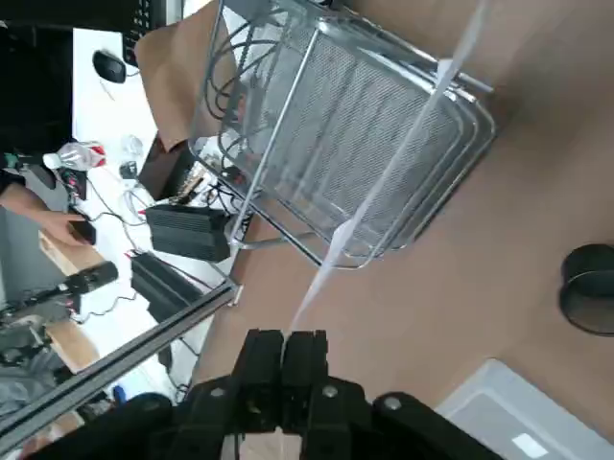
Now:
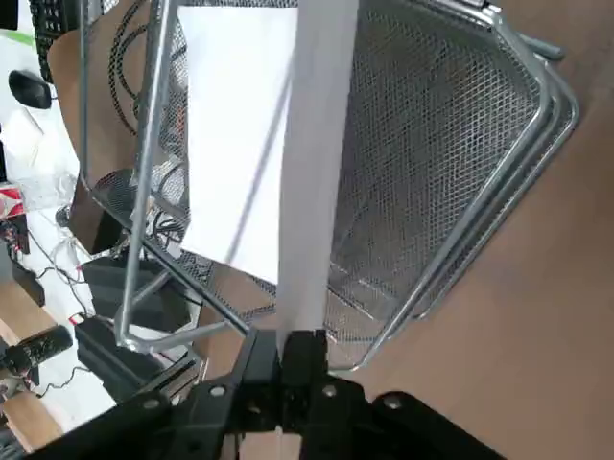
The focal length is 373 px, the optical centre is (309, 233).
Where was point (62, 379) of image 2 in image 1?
[104, 308]
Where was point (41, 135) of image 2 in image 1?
[113, 104]
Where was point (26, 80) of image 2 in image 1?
[108, 59]
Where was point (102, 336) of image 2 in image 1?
[153, 267]
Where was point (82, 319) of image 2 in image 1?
[135, 254]
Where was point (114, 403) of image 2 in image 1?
[155, 324]
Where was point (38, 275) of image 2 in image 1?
[93, 218]
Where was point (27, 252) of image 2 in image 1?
[84, 199]
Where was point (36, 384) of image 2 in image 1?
[77, 313]
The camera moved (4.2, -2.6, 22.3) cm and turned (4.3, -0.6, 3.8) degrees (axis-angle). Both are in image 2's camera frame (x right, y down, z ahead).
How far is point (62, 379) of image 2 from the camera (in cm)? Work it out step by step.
In image 1: (104, 308)
Lens distortion: small
Without the rotation = (104, 308) rotated by (-4.3, 0.6, -3.8) degrees = (112, 351)
Parallax in x = 112 - 62 = 50 px
Pixels from centre = 112 - 309 = -197 px
Depth = (focal length * move right - pixels from centre * move ahead) / parallax = (373 * 4.2 - (-197) * 22.3) / 50 = (1566.6 - (-4393.1)) / 50 = 5959.7 / 50 = 119.2 cm
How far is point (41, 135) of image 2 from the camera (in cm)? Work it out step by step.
In image 1: (113, 104)
Lens distortion: small
Without the rotation = (113, 104) rotated by (-4.3, 0.6, -3.8) degrees = (115, 148)
Parallax in x = 115 - 41 = 74 px
Pixels from centre = 115 - 309 = -194 px
Depth = (focal length * move right - pixels from centre * move ahead) / parallax = (373 * 4.2 - (-194) * 22.3) / 74 = (1566.6 - (-4326.2)) / 74 = 5892.8 / 74 = 79.6 cm
